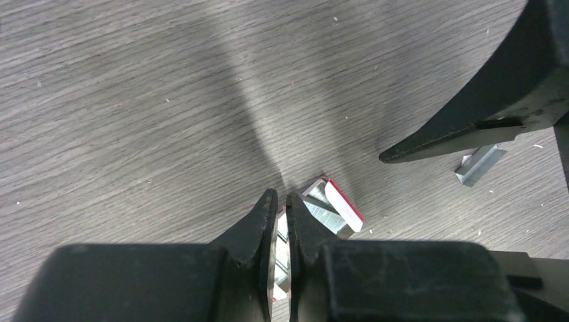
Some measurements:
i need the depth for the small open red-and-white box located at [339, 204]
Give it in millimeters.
165 millimeters
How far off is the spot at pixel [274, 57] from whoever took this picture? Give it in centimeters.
14.9 centimeters
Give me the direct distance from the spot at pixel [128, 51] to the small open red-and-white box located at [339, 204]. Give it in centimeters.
13.2 centimeters
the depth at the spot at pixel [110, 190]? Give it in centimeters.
14.4 centimeters
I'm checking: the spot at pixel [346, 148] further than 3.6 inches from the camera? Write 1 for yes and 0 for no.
1
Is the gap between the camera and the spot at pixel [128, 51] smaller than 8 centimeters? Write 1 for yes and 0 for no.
0
